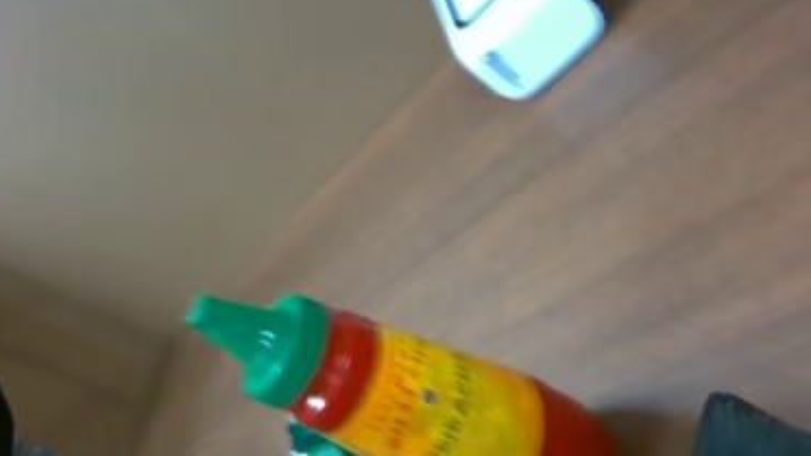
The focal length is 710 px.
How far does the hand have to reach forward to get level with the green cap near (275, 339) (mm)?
123mm

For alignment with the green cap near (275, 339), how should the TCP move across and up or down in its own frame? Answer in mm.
27mm left, 83mm down

